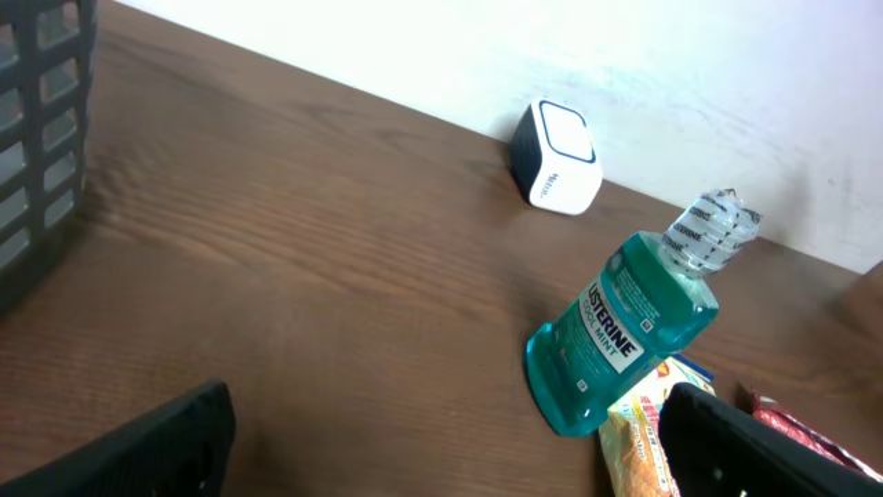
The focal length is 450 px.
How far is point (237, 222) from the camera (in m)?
0.325
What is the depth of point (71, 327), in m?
0.227
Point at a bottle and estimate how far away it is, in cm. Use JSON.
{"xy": [645, 308], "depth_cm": 24.2}
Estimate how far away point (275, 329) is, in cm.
27.4
